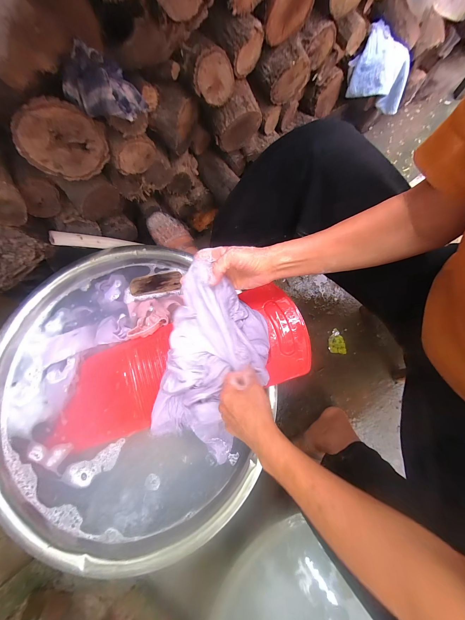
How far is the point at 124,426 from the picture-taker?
0.506 metres

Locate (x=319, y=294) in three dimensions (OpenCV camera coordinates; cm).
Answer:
(26.0, -4.6, 69.1)

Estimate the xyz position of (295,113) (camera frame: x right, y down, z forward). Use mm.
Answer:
(173, -542, 638)

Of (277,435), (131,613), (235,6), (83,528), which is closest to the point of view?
(277,435)

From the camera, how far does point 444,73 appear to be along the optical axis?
0.796m

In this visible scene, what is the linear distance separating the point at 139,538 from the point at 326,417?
0.459 metres

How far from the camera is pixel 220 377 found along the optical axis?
407mm

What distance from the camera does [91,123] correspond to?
1.353 ft

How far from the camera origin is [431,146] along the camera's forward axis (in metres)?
0.235

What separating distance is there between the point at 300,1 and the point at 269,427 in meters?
0.742

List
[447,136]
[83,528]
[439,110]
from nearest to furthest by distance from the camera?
[447,136] → [83,528] → [439,110]

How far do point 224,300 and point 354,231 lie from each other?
0.726 ft

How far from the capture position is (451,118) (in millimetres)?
211

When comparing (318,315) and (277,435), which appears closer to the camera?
(277,435)

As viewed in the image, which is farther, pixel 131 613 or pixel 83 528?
pixel 131 613

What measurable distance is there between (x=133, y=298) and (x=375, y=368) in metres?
0.664

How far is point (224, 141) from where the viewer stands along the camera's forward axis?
0.561 meters

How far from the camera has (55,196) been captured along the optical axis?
1.601 ft

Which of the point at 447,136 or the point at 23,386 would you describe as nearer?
the point at 447,136

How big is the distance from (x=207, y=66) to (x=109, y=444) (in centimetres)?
77.4

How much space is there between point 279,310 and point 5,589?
863 millimetres

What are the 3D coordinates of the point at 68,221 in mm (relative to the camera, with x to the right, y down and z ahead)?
(-362, -195, 511)

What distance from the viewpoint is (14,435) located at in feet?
1.641
